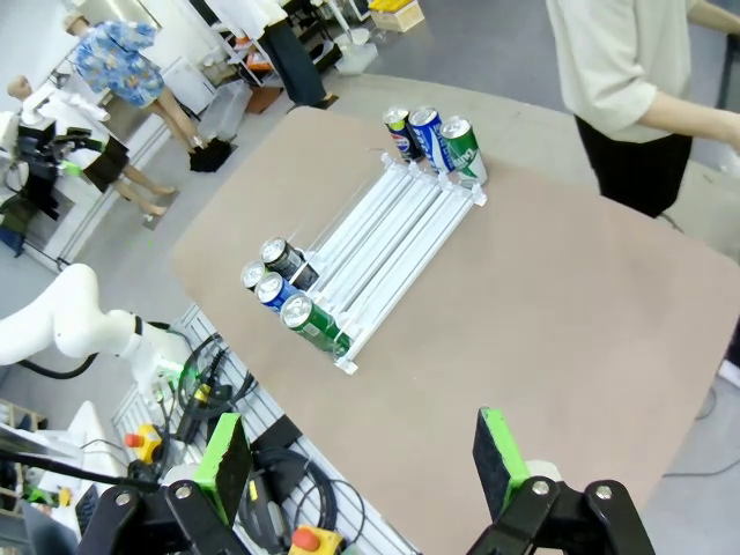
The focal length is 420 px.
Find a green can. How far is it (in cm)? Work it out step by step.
Pixel: (302, 315)
Edges: (306, 339), (327, 313)
Apparent span = sqrt((327 - 306)^2 + (339 - 313)^2) = 33 px
Physical span: about 4.8 cm
Depth = focal length * physical span / apparent span = 420 * 4.8 / 33 = 61.1 cm
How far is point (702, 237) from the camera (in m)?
1.282
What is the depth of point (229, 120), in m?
3.056
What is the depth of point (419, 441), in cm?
56.5
